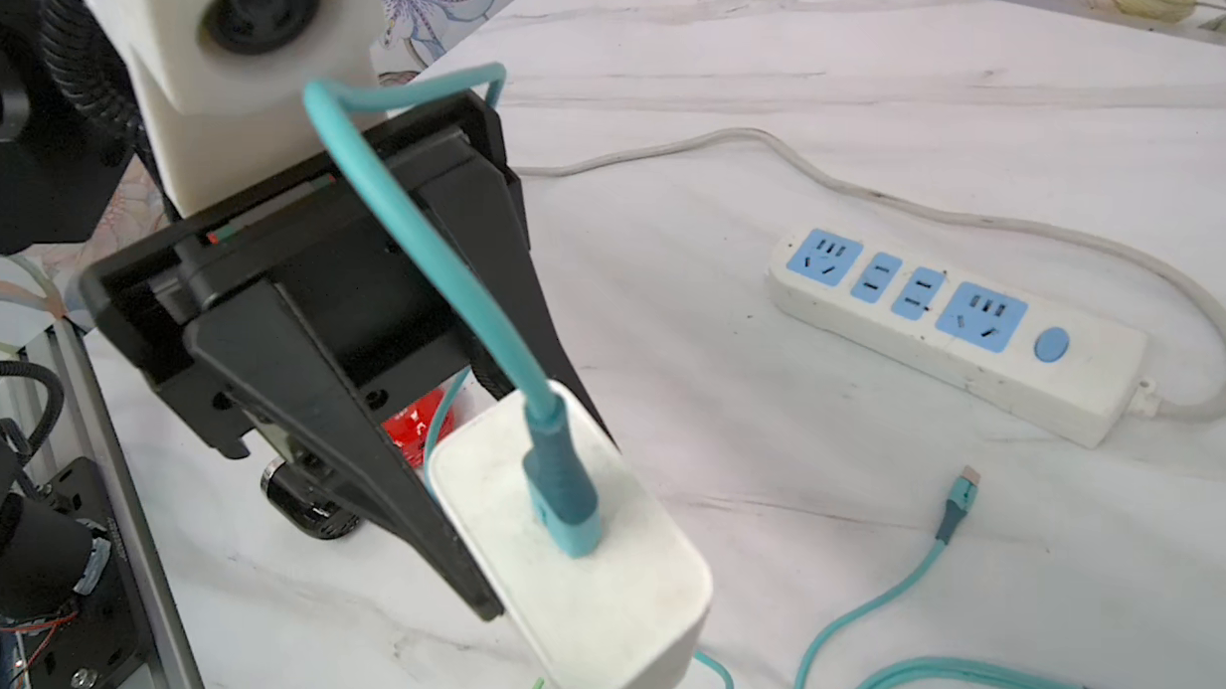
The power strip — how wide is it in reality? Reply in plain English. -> Approximately 2.1 in.
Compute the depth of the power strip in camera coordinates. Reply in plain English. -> It's about 13.6 in away.
